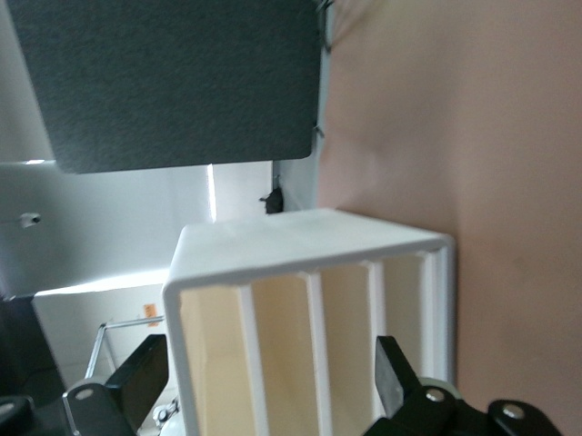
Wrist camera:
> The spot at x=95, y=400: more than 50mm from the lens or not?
Yes
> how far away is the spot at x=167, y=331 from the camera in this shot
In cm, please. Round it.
Approx. 30cm
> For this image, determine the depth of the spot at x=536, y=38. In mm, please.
Approx. 263mm
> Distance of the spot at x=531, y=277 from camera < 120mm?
No
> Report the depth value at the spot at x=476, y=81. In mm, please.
Approx. 323mm
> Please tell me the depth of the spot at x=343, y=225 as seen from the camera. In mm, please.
Approx. 479mm
